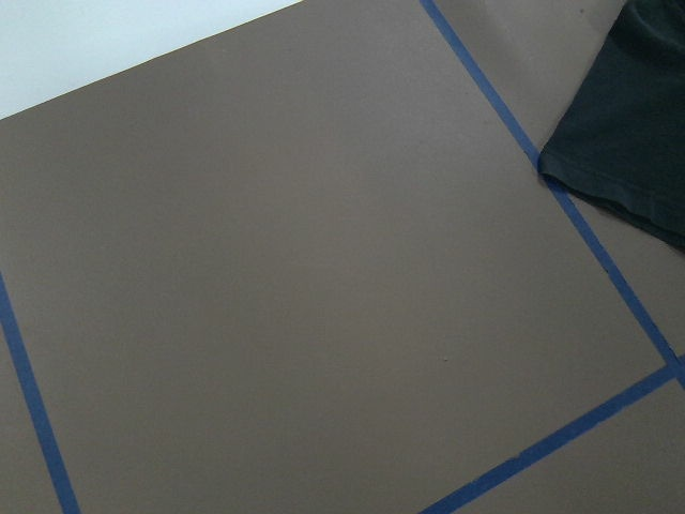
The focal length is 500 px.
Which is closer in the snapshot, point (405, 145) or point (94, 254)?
point (94, 254)

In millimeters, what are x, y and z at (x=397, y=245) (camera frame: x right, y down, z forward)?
(41, -11, 374)

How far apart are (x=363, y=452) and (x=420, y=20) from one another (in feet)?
1.161

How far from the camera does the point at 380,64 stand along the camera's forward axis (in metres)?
0.418

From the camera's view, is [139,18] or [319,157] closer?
[319,157]

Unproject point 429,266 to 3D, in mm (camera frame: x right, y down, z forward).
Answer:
(64, 5, 370)

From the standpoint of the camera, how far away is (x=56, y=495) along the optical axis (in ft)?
1.047

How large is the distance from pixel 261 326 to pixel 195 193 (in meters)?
0.116

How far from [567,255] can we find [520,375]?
0.323ft

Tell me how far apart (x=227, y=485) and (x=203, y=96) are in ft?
0.963

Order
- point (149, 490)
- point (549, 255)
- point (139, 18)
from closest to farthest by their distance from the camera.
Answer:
point (149, 490)
point (549, 255)
point (139, 18)

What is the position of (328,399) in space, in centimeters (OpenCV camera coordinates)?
(-1.0, 9.6, 34.1)

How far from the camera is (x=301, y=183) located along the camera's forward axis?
38.6 cm

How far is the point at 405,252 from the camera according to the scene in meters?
0.372

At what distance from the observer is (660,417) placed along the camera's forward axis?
1.125 feet

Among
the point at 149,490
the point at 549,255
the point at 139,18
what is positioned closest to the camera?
the point at 149,490

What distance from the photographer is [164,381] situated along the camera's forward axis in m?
0.341

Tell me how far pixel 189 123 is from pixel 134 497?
0.897ft

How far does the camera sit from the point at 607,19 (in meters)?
0.438

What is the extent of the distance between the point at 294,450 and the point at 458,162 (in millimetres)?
247

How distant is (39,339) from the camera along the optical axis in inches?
13.62

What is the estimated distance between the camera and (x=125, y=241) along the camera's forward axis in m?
0.368

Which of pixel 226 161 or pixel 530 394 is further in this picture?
pixel 226 161
